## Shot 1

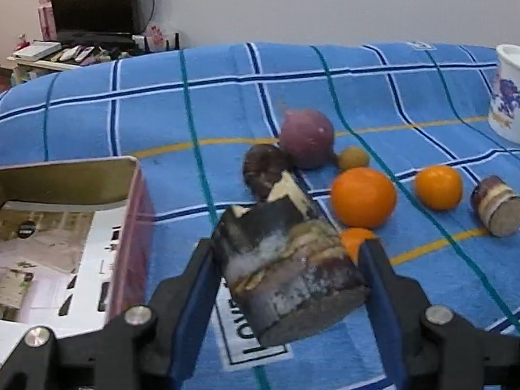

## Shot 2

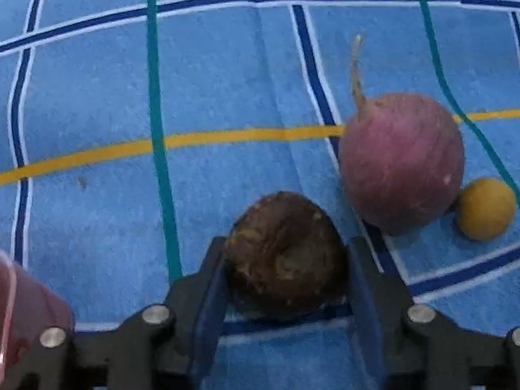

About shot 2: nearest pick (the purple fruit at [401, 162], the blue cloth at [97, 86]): The purple fruit
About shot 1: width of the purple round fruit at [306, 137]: 4.6 cm
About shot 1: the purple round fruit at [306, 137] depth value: 28.2 cm
